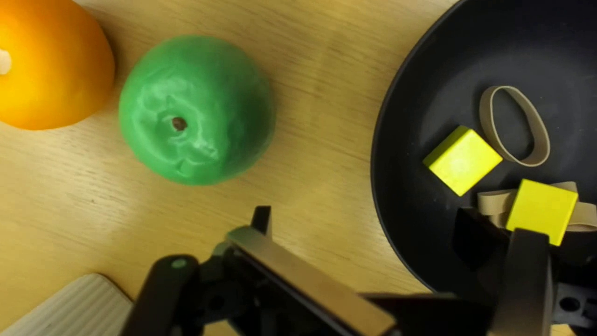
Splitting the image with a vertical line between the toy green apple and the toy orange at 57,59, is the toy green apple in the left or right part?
right
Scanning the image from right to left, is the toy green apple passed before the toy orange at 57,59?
yes
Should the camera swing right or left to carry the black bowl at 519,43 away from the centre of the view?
left
